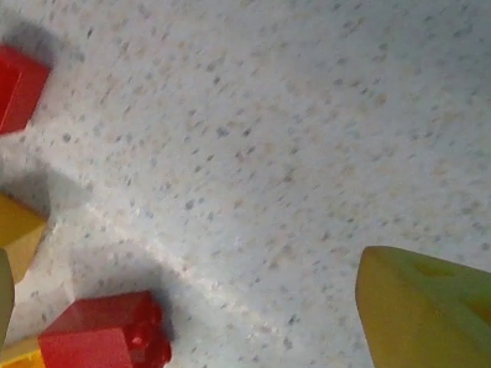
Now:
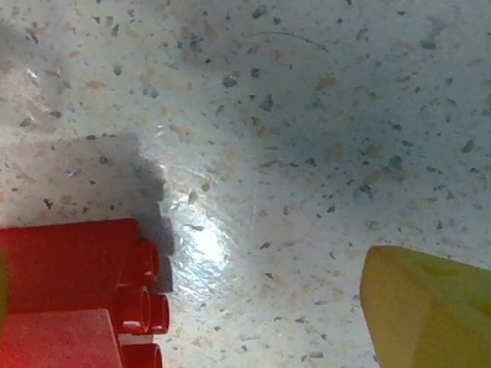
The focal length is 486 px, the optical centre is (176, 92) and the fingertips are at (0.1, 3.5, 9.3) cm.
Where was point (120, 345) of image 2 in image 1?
[130, 354]
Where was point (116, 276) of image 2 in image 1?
[130, 313]
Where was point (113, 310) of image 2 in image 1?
[125, 331]
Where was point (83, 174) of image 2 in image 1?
[118, 264]
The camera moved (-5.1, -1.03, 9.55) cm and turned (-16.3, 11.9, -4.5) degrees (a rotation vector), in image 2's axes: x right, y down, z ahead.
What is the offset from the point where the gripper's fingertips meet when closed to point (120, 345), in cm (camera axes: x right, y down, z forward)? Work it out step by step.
Match in image 1: (130, 354)
Lens distortion: small
With the camera's turn undone = (130, 354) rotated by (16.3, -11.9, 4.5) degrees = (20, 195)
Parallax in y = 195 − 345 = -150 px
Pixels from centre = 195 − 92 = 103 px
Depth = (focal length × move down − pixels from centre × move ahead) ÷ parallax = (486 × (-1.03) − 103 × 9.55) ÷ (-150) = (-500.58 − 983.65) ÷ (-150) = -1484.23 ÷ (-150) = 9.9 cm
Right of the camera = (x − centre x) × depth ÷ focal length = (120 − 176) × 9.9 ÷ 486 = -1.1 cm
Down from the camera = (y − centre y) × depth ÷ focal length = (345 − 92) × 9.9 ÷ 486 = 5.2 cm
Offset = (right, down, depth) − fingertips = (-1.1, 5.2, 9.9) − (0.1, 3.5, 9.3) = (-1.2, 1.7, 0.6) cm
Between the fingers? maybe
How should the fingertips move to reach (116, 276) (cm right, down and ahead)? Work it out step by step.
Match in image 1: (130, 313)
Lens distortion: small
With the camera's turn undone = (130, 313) rotated by (16.3, -11.9, 4.5) degrees = (21, 159)
Parallax in y = 159 − 276 = -117 px
Pixels from centre = 159 − 92 = 67 px
Depth = (focal length × move down − pixels from centre × move ahead) ÷ parallax = (486 × (-1.03) − 67 × 9.55) ÷ (-117) = (-500.58 − 639.85) ÷ (-117) = -1140.43 ÷ (-117) = 9.7 cm
Right of the camera = (x − centre x) × depth ÷ focal length = (116 − 176) × 9.7 ÷ 486 = -1.2 cm
Down from the camera = (y − centre y) × depth ÷ focal length = (276 − 92) × 9.7 ÷ 486 = 3.7 cm
Offset = (right, down, depth) − fingertips = (-1.2, 3.7, 9.7) − (0.1, 3.5, 9.3) = (-1.3, 0.2, 0.4) cm
Between the fingers? yes
